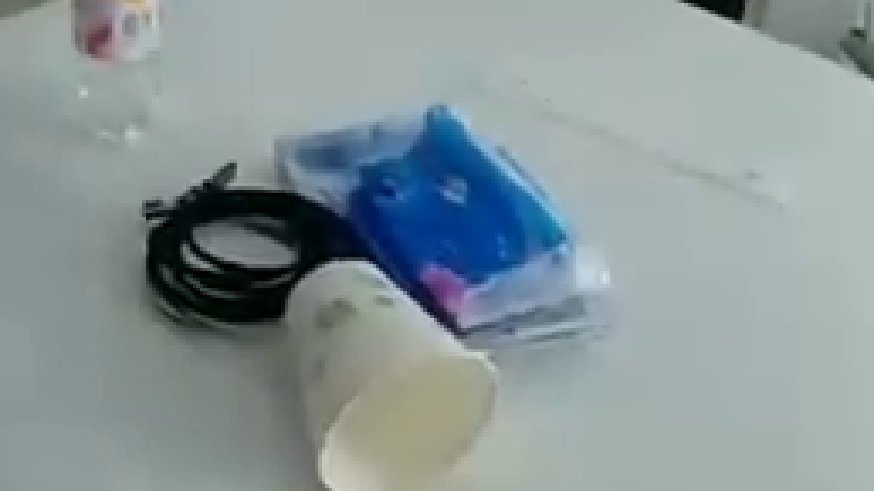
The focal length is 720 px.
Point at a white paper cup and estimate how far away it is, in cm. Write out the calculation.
Location: (401, 401)
Opposite edges: (314, 450), (427, 315)
Apparent size = √((427 − 314)² + (450 − 315)²) = 176 px
Actual size ≈ 6.5 cm
Depth = focal length × actual size / apparent size = 720 × 6.5 / 176 = 26.6 cm
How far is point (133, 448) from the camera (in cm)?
27.8
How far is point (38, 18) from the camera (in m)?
0.65
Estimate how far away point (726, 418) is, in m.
0.32
